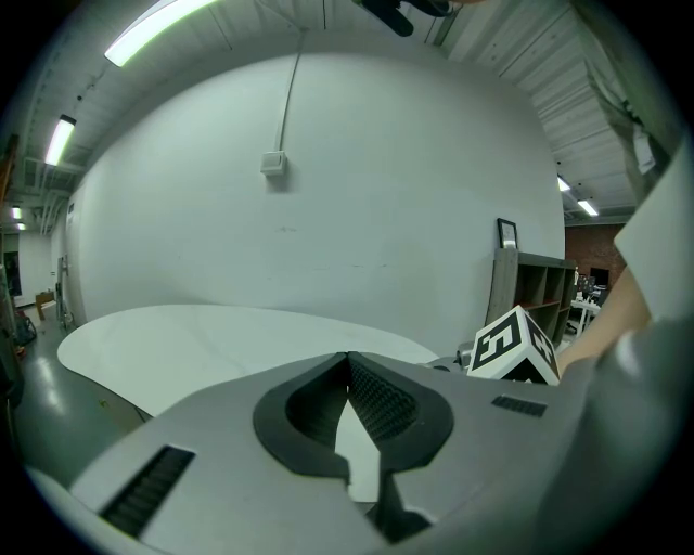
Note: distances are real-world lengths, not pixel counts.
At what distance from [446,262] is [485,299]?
315 millimetres

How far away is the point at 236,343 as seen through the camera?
0.379 meters

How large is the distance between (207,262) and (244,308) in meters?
0.272

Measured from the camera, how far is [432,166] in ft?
1.889

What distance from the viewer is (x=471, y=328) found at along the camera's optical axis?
68.1 centimetres

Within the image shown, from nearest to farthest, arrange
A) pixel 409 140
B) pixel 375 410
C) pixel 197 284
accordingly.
pixel 375 410
pixel 409 140
pixel 197 284

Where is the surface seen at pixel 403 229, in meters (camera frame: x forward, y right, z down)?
(0.607, 0.220, -0.183)

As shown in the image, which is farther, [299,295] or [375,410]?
[299,295]

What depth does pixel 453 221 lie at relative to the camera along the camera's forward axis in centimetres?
60.9

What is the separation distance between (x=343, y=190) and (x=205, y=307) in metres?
0.760

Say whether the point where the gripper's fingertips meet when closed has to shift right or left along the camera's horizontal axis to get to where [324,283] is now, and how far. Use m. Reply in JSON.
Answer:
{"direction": "left", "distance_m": 0.095}

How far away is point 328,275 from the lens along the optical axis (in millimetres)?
621

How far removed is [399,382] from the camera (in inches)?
2.48

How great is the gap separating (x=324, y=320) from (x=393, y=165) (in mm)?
656

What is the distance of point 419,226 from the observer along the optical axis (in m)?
0.607

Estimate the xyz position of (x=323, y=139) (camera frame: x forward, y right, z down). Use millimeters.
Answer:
(548, -96, -557)

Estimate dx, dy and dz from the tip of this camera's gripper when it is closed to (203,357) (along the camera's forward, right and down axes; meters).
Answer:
(0.184, -0.355, 0.143)

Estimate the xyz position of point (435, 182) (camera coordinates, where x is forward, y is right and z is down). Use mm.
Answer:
(586, 369, -394)

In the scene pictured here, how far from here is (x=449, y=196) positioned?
1.951ft

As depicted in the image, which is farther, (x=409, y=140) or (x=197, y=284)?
(x=197, y=284)

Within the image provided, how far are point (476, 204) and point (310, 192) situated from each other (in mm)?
734

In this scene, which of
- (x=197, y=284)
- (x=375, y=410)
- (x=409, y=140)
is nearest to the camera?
(x=375, y=410)

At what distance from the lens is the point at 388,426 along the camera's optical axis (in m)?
0.064

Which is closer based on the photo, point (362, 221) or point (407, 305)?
point (362, 221)

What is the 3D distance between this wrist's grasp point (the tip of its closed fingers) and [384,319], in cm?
57.5

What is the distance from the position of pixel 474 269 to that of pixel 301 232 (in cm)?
76.6

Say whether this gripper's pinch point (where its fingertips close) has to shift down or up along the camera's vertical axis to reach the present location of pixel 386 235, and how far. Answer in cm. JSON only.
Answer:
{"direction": "up", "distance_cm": 20.8}
